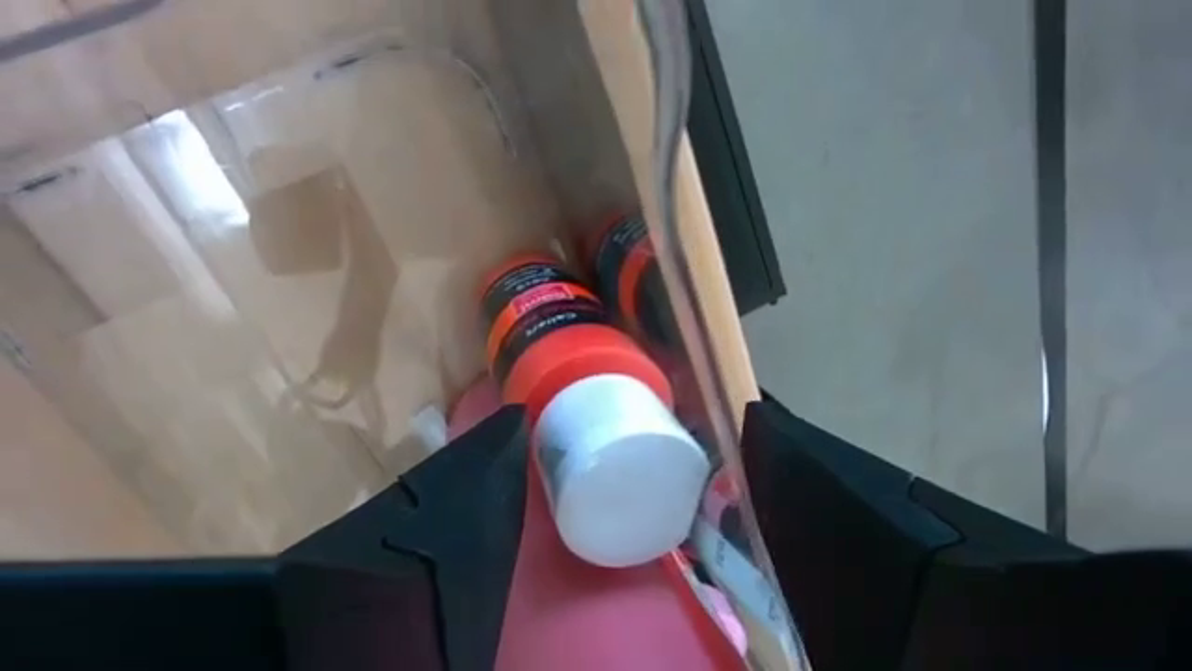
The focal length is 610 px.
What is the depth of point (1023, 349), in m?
1.45
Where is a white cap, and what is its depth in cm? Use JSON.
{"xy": [623, 459], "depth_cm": 9.5}
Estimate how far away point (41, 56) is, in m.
0.14
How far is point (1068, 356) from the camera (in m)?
1.50
